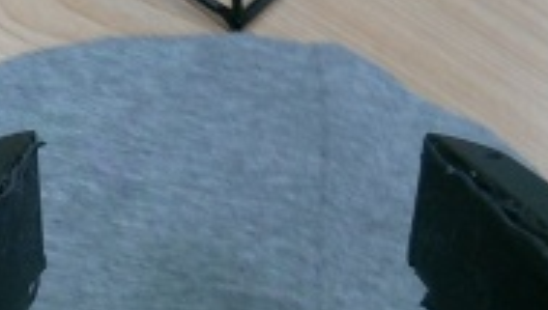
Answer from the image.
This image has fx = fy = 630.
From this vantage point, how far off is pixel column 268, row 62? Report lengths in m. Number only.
0.18
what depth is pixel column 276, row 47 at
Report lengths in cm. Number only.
18
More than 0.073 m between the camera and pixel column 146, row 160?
Yep.
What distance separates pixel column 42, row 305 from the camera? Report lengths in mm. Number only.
131
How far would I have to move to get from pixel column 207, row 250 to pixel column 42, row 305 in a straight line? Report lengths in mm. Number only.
39
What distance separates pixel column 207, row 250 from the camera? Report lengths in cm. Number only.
15
